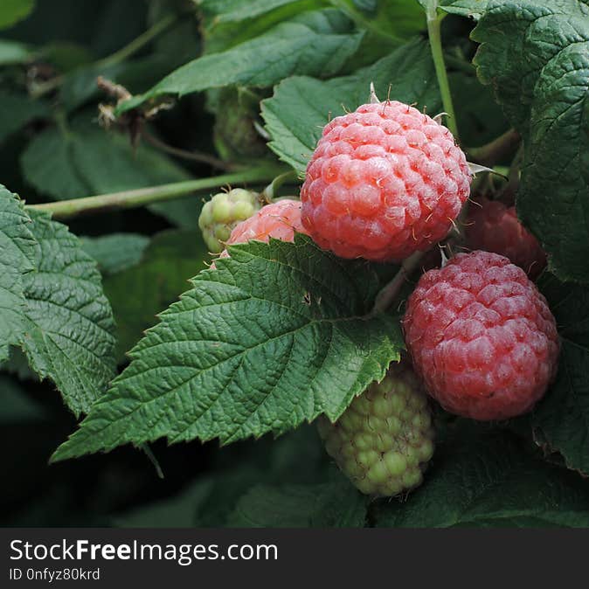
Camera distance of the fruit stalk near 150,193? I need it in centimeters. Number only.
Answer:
20.1
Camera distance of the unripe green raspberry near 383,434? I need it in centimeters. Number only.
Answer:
16.2
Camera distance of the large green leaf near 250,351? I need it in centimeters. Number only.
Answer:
15.9
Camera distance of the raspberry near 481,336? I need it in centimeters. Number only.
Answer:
15.8
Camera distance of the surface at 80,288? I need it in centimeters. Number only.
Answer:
17.7
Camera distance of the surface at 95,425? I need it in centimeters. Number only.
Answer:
15.2
